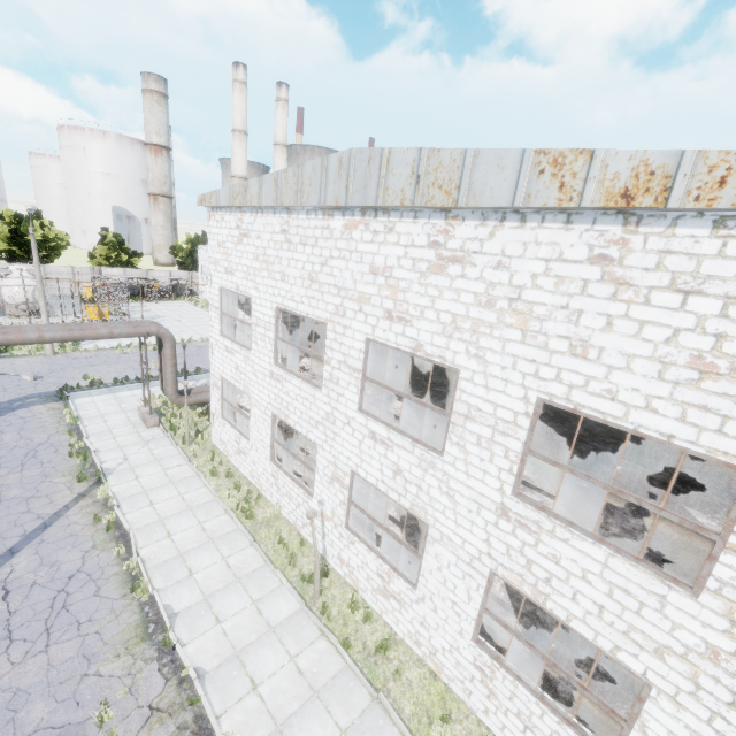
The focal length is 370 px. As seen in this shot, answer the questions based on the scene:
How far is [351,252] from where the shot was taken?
9.55m

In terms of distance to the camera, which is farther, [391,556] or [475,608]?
[391,556]

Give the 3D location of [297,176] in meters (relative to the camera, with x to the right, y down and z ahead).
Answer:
(-1.97, -5.33, 10.25)

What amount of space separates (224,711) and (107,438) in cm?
1411

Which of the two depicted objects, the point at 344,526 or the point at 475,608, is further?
the point at 344,526

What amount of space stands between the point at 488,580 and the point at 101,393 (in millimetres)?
23765

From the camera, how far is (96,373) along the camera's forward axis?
25.1 metres

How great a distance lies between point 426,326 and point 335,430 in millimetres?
4655

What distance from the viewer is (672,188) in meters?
4.73

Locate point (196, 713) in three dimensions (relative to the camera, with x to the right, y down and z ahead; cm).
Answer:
(-377, 759, 808)

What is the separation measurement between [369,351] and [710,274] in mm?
6679

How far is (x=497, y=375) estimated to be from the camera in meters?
7.12

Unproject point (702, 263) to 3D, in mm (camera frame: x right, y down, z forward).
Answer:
(4401, -1371, 4848)

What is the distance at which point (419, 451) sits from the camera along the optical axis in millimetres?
8805

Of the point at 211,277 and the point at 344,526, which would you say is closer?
the point at 344,526

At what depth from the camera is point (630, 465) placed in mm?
11305

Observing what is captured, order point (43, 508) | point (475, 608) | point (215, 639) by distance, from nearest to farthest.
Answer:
1. point (475, 608)
2. point (215, 639)
3. point (43, 508)

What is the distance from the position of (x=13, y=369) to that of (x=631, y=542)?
33417 mm

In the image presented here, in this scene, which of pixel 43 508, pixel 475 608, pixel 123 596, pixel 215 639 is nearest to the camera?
pixel 475 608

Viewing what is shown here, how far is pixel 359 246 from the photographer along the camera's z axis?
9312 millimetres

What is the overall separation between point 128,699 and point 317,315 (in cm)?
1008

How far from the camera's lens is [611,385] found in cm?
578

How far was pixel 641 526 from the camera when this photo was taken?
8.53 m
